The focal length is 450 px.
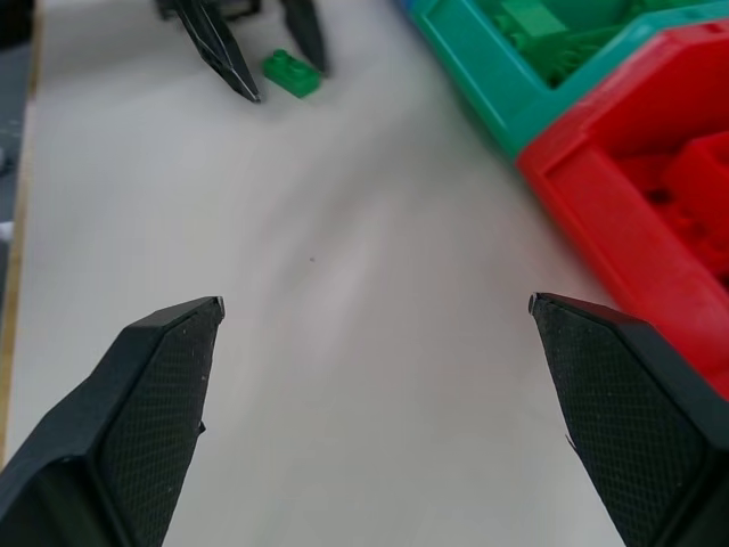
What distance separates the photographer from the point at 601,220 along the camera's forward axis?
16.4 centimetres

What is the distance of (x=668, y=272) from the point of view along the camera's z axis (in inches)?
5.73

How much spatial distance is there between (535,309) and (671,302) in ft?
0.24

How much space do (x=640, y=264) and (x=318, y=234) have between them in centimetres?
13.2

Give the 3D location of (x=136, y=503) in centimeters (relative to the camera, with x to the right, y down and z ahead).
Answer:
(-3.2, 3.3, 6.3)

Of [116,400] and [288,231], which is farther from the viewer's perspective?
[288,231]

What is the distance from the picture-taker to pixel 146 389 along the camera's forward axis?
2.60 inches

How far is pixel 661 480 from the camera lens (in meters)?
0.06

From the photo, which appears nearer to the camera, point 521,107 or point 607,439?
point 607,439

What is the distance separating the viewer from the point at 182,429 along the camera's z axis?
0.08 m

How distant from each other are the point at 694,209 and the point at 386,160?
0.14 m

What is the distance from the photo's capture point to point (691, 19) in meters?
0.14

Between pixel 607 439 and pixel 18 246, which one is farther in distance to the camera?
pixel 18 246

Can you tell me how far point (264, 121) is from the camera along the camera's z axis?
0.25m

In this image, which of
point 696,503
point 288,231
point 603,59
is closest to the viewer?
point 696,503

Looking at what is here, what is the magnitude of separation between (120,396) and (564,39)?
229mm

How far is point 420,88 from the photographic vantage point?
267mm

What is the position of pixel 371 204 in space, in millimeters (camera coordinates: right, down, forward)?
(6, -34, 222)

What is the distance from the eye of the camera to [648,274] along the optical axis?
151 millimetres

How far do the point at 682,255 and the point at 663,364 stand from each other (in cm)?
9.7

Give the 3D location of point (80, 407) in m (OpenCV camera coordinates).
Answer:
(-0.038, 0.018, 0.060)

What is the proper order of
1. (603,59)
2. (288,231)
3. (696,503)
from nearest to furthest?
1. (696,503)
2. (603,59)
3. (288,231)

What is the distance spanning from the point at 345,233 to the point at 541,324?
12.6cm
